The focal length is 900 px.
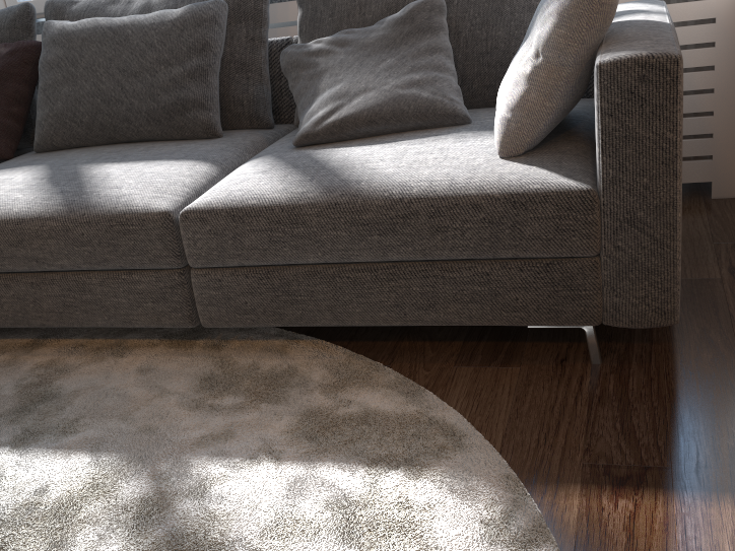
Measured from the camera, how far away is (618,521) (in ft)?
4.80

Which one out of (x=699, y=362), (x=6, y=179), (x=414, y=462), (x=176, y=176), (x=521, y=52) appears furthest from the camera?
(x=6, y=179)

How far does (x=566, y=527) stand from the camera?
1462mm

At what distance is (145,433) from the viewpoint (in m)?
1.90

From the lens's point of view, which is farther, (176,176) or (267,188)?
(176,176)

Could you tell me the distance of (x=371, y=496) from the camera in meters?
1.58

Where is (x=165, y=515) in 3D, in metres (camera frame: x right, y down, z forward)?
(-0.37, 0.44, 1.60)

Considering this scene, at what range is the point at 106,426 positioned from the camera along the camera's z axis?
1.95 m

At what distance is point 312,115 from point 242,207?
48cm

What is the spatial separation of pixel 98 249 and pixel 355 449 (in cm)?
86

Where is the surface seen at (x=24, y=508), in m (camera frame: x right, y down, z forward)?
(-0.66, 0.45, 1.68)

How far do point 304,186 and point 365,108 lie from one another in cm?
39

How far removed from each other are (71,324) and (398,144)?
96 centimetres

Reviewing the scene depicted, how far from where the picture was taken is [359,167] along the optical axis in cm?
212

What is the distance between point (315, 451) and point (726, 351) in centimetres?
92

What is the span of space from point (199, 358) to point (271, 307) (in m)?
0.27

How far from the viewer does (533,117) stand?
6.54 ft

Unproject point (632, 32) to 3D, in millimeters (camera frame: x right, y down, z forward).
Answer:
(572, -523, 1998)

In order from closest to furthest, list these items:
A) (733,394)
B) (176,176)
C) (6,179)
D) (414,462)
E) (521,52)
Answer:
(414,462) < (733,394) < (521,52) < (176,176) < (6,179)

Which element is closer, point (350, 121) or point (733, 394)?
point (733, 394)

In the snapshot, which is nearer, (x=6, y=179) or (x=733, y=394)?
(x=733, y=394)

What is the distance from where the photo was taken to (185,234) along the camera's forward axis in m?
2.10

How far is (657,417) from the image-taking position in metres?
1.75
